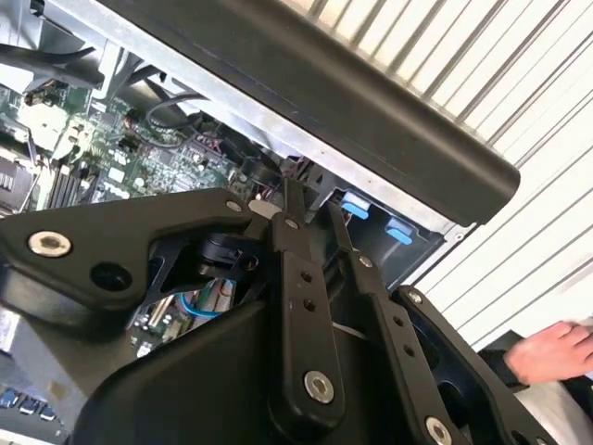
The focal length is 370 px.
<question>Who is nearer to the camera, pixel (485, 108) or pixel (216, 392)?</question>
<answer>pixel (216, 392)</answer>
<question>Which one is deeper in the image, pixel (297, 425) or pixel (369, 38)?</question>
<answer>pixel (369, 38)</answer>
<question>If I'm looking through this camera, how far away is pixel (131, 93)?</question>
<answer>32.7 centimeters</answer>
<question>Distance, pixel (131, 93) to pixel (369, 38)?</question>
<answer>21.2 centimeters</answer>
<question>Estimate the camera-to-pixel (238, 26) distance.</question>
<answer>15.0 centimeters</answer>
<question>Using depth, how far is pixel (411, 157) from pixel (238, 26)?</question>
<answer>9.7 centimeters</answer>
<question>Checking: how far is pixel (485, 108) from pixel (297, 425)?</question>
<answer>33.6 centimeters</answer>
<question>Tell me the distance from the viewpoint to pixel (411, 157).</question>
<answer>17.6 centimeters</answer>
